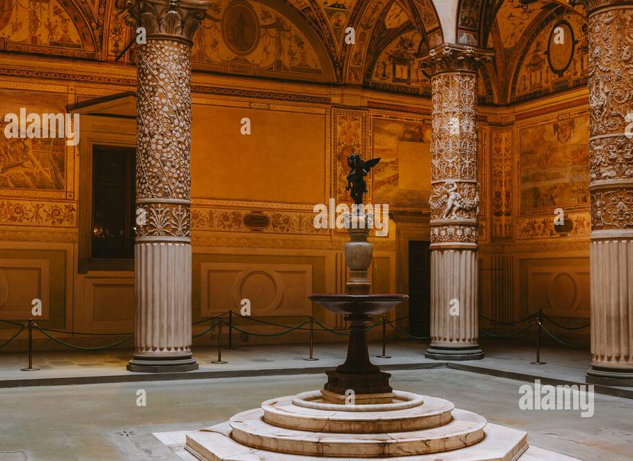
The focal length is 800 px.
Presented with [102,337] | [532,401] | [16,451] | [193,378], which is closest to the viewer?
[16,451]

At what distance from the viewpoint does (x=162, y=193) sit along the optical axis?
491 inches

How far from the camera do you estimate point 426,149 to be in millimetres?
19614

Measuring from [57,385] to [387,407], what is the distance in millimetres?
6244

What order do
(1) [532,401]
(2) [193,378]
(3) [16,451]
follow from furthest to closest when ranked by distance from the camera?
(2) [193,378] → (1) [532,401] → (3) [16,451]

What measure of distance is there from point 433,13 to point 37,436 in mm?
10458

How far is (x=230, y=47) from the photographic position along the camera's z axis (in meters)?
17.9

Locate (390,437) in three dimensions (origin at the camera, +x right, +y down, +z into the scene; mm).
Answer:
(613, 1721, 6611)

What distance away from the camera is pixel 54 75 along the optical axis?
16.4 meters

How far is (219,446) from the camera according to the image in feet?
22.3

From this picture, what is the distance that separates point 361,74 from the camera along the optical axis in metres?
18.9

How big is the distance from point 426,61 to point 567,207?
5331mm

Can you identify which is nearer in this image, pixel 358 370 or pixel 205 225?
pixel 358 370

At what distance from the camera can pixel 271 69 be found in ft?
59.9

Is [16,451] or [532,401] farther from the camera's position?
[532,401]

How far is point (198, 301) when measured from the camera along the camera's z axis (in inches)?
676

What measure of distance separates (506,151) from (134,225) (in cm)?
924

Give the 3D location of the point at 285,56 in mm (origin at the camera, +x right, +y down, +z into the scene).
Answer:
(-706, -3945, 18401)

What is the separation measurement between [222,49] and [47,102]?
12.7 feet

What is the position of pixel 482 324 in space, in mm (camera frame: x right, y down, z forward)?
(4040, 2290, 19293)

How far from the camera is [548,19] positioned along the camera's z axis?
18.8 m

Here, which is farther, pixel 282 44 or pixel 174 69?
pixel 282 44

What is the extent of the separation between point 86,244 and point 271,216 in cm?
400
